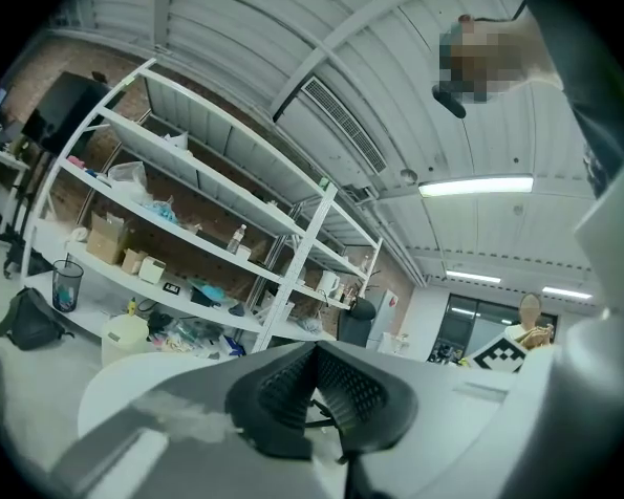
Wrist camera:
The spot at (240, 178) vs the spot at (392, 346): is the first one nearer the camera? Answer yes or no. yes
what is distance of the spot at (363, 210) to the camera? The spot at (363, 210) lies at roughly 7.4 feet from the camera.
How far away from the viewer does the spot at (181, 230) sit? In camera coordinates, the spot at (181, 230) has a depth of 2.4 feet.
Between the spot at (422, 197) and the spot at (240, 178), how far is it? The real-world distance between the spot at (240, 178) and the spot at (422, 197) is approximately 6.8 feet.
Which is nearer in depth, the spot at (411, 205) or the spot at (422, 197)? The spot at (411, 205) and the spot at (422, 197) differ in depth, and the closer of them is the spot at (422, 197).
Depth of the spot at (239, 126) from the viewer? The depth at the spot at (239, 126) is 2.9 feet.
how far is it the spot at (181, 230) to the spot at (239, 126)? The vector from the spot at (181, 230) to the spot at (239, 126) has a length of 2.6 feet.
